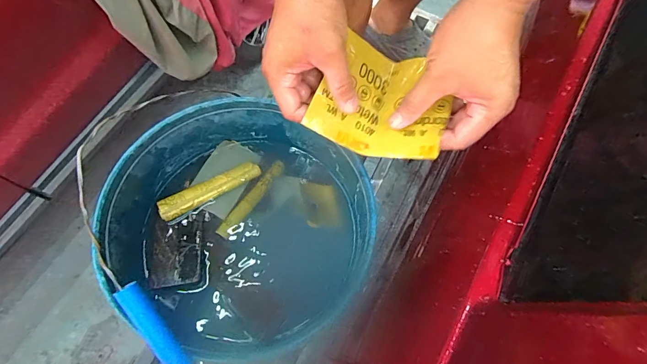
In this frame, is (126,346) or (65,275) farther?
(65,275)

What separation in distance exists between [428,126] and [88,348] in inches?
60.09

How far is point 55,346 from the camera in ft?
4.333

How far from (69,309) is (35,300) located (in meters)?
0.138

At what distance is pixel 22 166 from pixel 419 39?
1.064m

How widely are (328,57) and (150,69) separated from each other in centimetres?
106.5

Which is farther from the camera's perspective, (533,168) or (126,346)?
(126,346)

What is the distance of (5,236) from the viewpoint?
1.025 m

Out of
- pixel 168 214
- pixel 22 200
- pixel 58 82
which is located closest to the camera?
pixel 168 214

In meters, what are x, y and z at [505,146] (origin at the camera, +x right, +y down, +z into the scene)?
(0.218, -0.043, 0.422)

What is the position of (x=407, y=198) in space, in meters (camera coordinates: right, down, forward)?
(0.190, 0.038, 0.794)

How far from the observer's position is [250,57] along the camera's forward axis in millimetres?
1733

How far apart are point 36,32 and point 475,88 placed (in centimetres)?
103.6

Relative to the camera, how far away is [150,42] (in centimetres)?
104.0

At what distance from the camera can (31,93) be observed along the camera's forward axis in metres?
0.904

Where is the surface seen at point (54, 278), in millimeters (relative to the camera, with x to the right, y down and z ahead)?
(-1070, 384, 1399)

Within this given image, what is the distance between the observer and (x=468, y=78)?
0.286 metres

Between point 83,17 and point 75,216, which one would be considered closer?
point 83,17

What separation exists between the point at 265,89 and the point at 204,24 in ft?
1.825

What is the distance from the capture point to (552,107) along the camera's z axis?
15.88 inches

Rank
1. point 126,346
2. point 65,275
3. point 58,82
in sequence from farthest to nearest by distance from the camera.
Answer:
point 65,275 > point 126,346 > point 58,82

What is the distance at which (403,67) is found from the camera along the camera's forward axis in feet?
1.243

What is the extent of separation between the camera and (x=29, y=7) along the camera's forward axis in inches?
32.06
